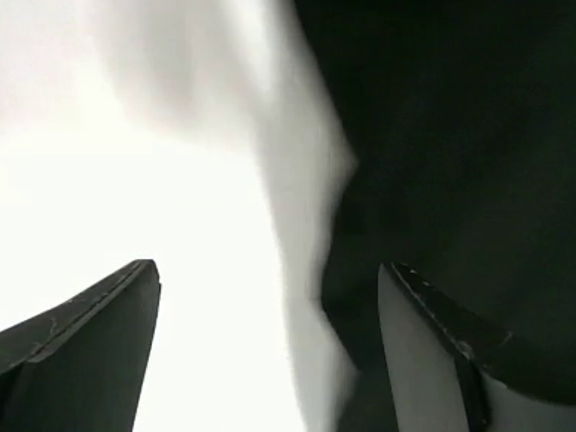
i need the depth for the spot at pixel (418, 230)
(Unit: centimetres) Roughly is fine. 20 centimetres
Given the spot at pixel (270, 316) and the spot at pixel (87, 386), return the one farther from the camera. The spot at pixel (270, 316)
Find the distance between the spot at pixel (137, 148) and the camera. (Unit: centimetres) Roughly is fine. 18 centimetres
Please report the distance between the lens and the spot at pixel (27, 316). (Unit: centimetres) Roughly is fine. 20 centimetres
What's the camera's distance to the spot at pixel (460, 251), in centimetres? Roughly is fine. 20 centimetres
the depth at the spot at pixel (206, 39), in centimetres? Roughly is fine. 17 centimetres
